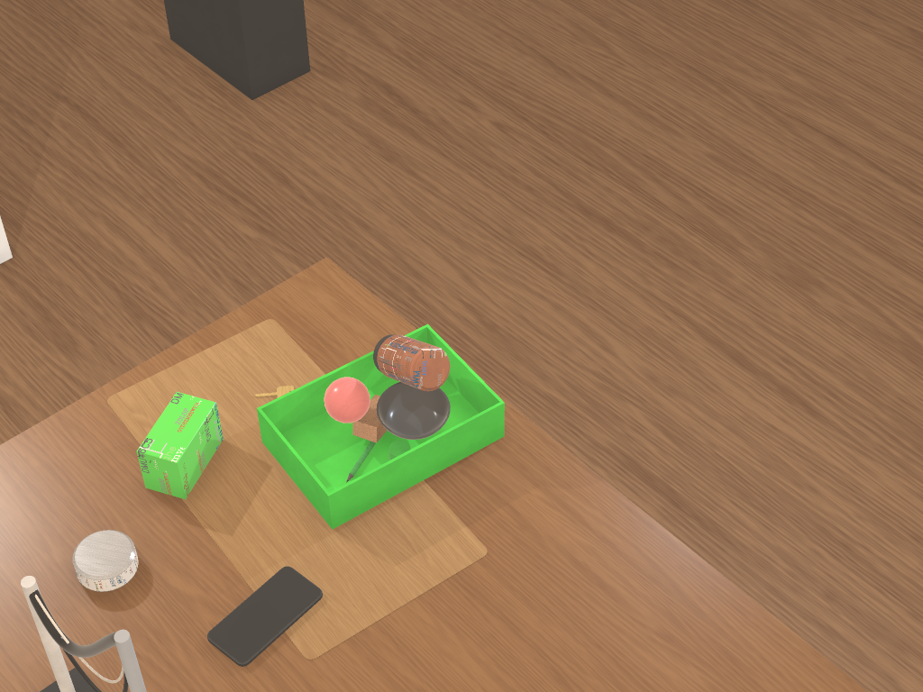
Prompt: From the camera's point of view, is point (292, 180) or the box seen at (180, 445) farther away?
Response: Point (292, 180)

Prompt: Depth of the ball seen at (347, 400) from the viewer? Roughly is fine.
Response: 2.2 meters

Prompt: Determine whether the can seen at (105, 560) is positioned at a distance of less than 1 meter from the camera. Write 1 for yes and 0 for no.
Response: 0

